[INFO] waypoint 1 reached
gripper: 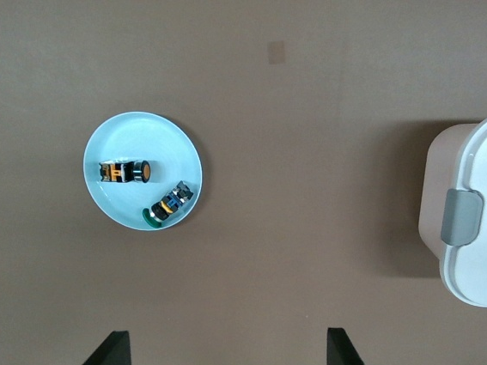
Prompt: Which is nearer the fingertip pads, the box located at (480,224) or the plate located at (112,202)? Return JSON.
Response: {"estimate": "box"}

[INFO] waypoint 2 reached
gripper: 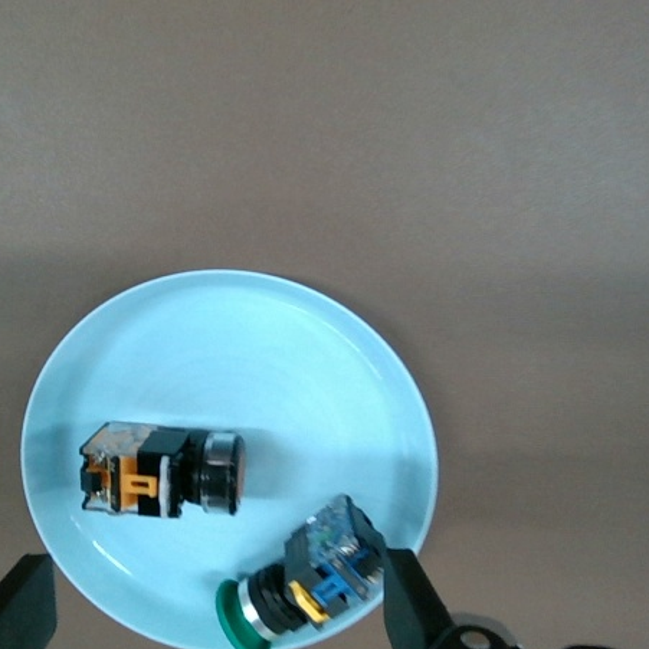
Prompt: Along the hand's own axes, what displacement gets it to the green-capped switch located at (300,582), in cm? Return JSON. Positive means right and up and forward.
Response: {"right_cm": 2.8, "up_cm": -4.3, "forward_cm": 7.1}

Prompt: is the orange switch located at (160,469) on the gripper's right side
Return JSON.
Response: {"estimate": false}

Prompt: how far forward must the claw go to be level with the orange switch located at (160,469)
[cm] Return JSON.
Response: {"estimate_cm": 6.5}

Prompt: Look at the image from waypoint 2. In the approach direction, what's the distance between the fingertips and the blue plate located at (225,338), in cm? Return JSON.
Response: {"estimate_cm": 9.1}

